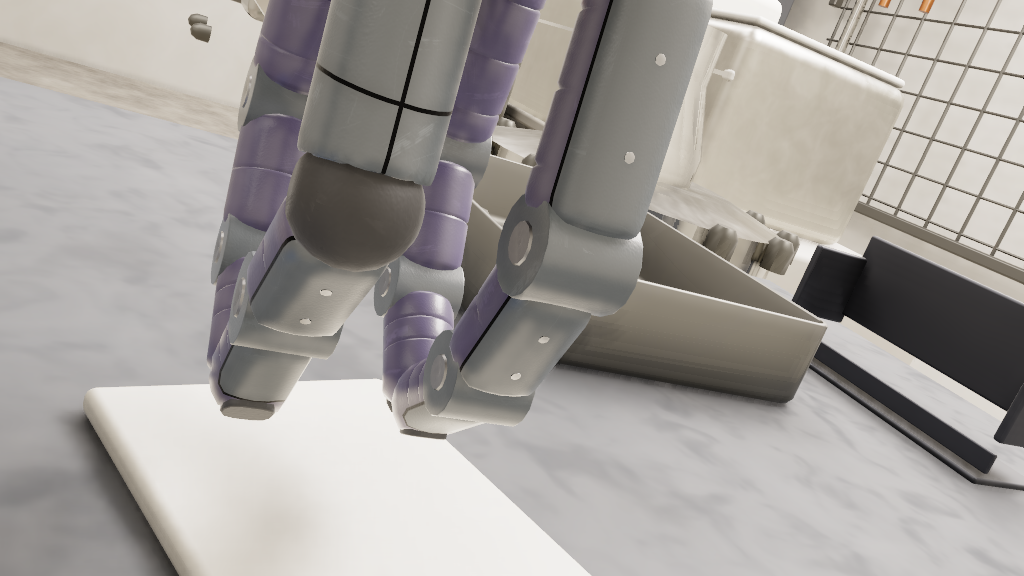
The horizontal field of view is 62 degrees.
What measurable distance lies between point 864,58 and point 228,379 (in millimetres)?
4312

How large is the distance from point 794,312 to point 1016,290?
123.57 inches

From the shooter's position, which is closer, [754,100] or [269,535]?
[269,535]

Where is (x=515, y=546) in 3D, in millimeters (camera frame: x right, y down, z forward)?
(1, 70, 229)

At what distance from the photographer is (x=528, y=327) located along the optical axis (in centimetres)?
16.5

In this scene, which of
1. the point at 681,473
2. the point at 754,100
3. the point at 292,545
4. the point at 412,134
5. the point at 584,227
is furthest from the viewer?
the point at 754,100

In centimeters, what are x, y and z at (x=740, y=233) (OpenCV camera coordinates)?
(27.4, -6.5, 101.3)

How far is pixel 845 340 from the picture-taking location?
27.26 inches

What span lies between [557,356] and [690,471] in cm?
18.3

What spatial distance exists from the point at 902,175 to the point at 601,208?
3914mm

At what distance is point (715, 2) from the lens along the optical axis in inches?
83.49

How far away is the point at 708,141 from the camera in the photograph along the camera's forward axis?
173.3 centimetres

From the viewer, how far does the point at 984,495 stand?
0.437 meters

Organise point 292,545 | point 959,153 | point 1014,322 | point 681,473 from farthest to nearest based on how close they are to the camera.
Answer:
point 959,153, point 1014,322, point 681,473, point 292,545

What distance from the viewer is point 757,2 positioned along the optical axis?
2163 millimetres

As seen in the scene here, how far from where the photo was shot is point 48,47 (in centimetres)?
466.9

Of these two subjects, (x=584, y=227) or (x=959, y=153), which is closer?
(x=584, y=227)

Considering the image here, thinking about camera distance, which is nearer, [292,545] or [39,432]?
[292,545]

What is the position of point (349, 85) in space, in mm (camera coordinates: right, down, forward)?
(-25, -31, 131)

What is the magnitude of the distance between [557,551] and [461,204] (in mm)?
99

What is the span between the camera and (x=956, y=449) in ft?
1.520

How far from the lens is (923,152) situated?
3589 millimetres

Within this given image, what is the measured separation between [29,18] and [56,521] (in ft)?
17.339
